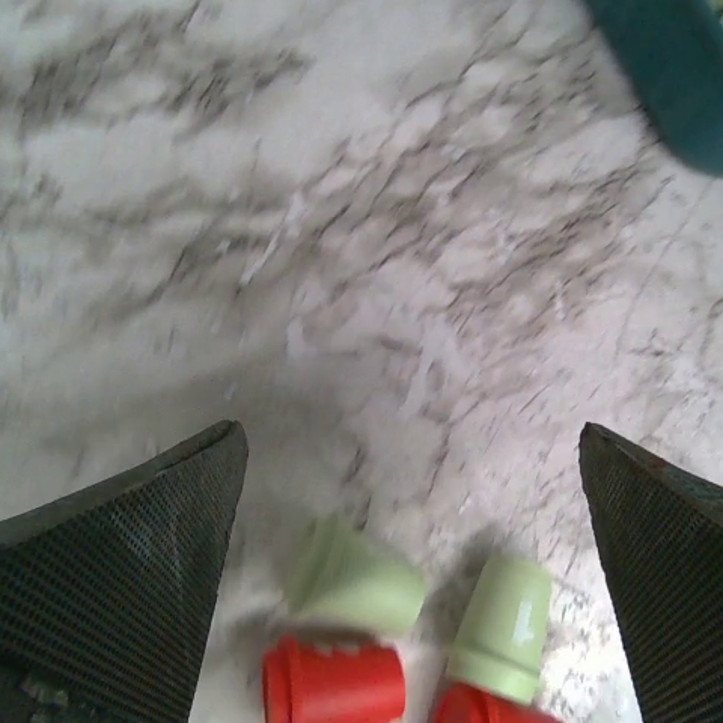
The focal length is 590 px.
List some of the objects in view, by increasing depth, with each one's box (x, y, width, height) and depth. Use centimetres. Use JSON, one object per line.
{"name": "red plastic cup", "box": [262, 637, 143, 86], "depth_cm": 17.6}
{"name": "light green plastic cup", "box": [283, 515, 143, 121], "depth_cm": 18.5}
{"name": "light green plastic cup", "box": [446, 556, 105, 149], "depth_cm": 19.3}

